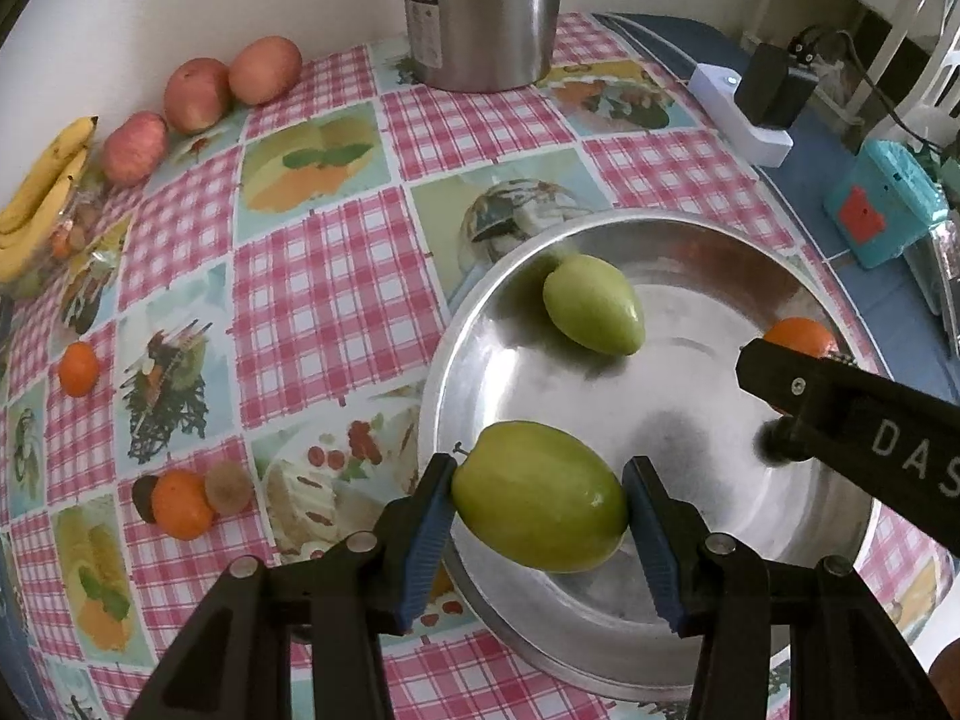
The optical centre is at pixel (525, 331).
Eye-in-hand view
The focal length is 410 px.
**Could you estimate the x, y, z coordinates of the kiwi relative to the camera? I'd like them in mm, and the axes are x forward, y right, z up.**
141, -138, -59

